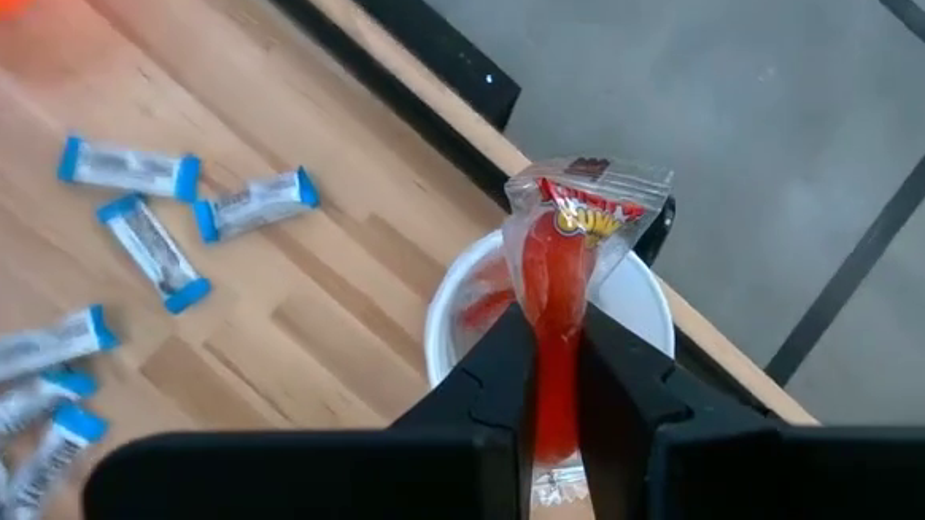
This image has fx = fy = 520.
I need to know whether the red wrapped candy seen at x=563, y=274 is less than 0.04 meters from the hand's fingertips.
yes

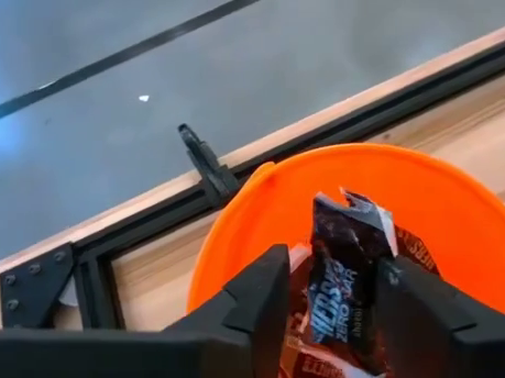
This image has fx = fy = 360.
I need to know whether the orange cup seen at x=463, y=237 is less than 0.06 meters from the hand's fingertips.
no

